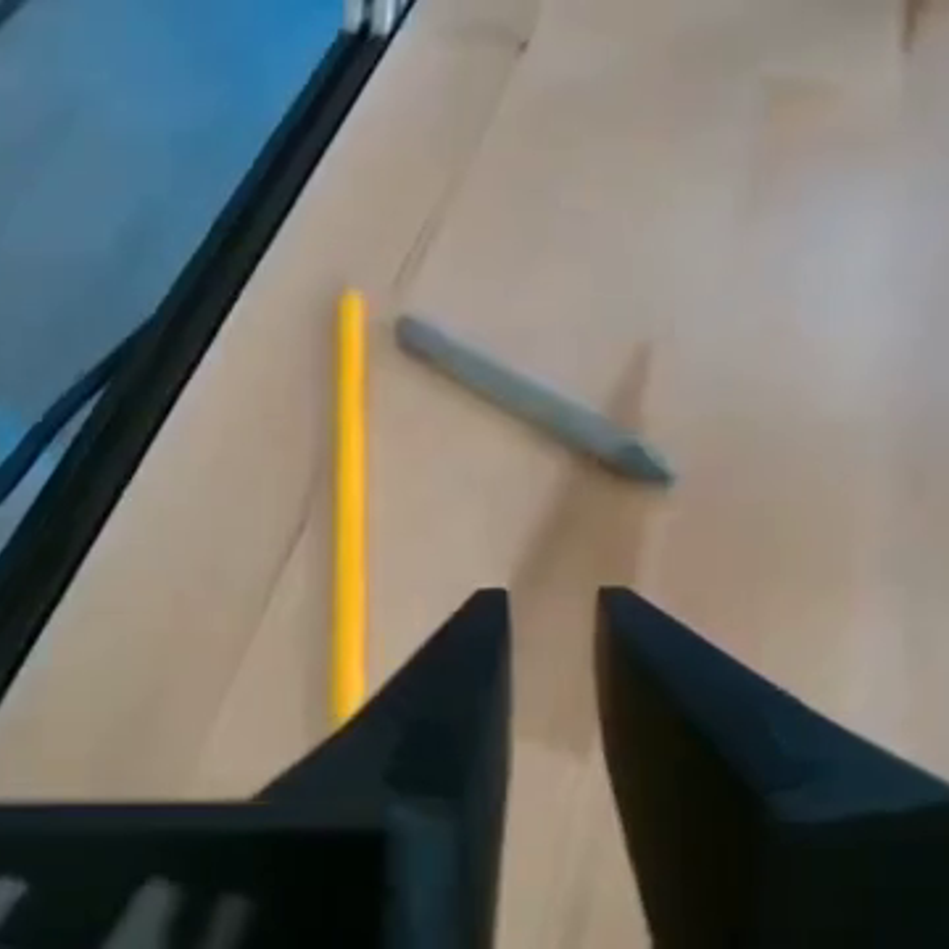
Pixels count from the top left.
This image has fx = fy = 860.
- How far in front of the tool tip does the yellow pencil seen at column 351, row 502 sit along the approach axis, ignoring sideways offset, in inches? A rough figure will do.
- 4 in
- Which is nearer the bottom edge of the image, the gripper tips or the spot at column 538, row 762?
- the spot at column 538, row 762
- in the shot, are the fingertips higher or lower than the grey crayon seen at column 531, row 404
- lower
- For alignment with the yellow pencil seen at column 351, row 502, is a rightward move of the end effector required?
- no
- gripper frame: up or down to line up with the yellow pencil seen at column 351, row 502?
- down
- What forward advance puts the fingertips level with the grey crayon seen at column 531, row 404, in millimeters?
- 119 mm
